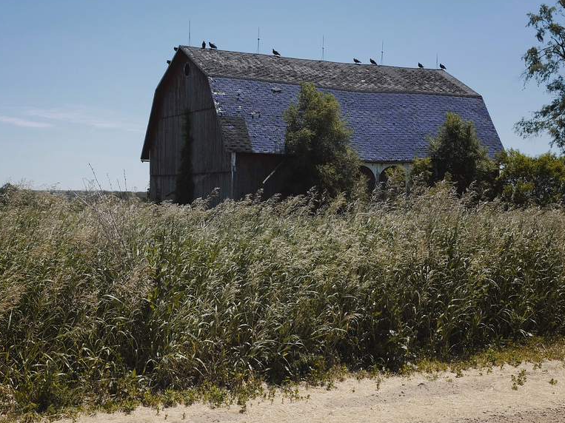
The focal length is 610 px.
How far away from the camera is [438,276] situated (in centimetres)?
836

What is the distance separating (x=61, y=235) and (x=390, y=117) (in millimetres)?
27260

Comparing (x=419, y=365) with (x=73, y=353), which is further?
(x=419, y=365)

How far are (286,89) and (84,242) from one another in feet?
81.6

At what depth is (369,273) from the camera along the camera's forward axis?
791 cm

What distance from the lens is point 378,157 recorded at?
30.4 meters

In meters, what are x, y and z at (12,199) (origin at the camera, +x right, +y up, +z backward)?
(-4.11, 0.19, -9.14)

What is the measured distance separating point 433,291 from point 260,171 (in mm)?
20151

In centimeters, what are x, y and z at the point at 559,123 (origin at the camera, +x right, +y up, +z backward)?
(1645, 527, -3734)

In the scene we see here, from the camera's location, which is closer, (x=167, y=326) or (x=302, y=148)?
(x=167, y=326)

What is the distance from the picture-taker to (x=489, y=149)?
112 ft

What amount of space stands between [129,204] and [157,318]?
226 centimetres

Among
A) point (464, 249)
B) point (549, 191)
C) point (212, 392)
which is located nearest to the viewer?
point (212, 392)

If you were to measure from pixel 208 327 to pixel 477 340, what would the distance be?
3.81 metres

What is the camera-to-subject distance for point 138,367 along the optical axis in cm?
629

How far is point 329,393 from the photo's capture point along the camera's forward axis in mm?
6361

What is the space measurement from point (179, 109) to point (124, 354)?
25.9 m

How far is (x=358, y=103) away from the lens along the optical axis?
32799 millimetres

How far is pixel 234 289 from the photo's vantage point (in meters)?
6.83

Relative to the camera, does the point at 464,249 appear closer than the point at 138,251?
No

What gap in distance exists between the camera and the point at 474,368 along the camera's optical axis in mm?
7425

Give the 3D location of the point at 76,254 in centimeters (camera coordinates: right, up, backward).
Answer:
(-242, -50, -709)

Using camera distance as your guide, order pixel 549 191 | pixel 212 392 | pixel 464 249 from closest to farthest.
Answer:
pixel 212 392
pixel 464 249
pixel 549 191
